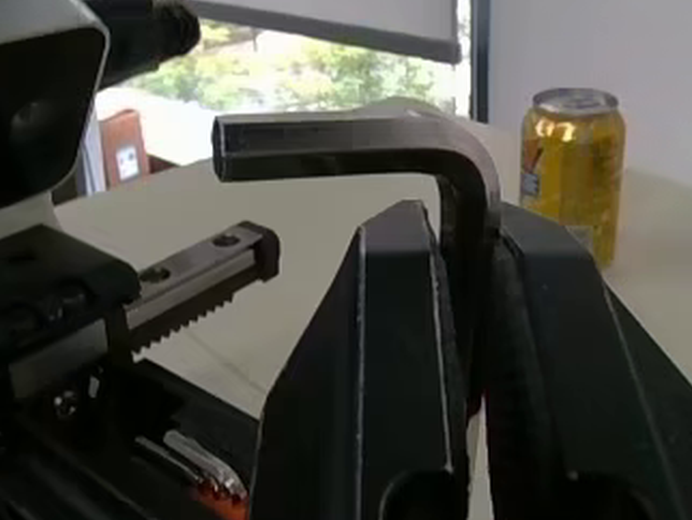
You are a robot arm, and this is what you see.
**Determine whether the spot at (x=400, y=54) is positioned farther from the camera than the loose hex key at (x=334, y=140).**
Yes

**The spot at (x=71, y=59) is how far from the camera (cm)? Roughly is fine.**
About 14 cm from the camera.

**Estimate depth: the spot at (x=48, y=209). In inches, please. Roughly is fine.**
Depth: 7 in.

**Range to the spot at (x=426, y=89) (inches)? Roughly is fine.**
The depth is 43 in.

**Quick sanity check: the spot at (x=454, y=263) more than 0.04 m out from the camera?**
Yes

